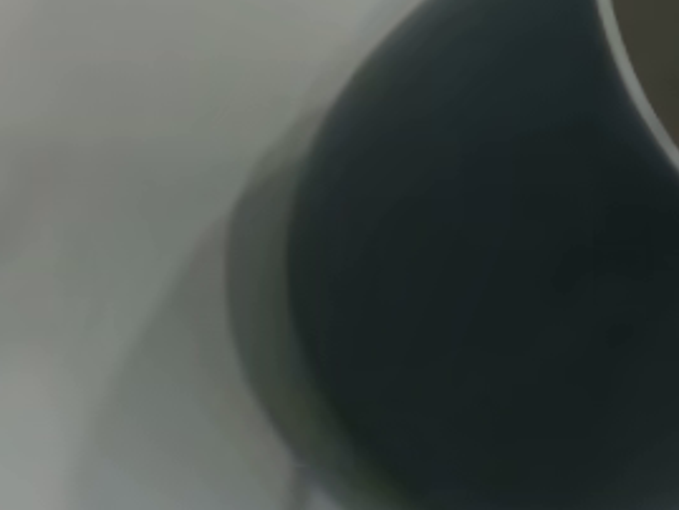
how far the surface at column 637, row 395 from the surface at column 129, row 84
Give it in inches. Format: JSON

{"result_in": 4.2}

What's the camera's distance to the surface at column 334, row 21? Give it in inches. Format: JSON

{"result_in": 11.2}

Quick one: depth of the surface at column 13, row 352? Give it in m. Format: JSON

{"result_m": 0.230}

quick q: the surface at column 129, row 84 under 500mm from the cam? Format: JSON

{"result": true}

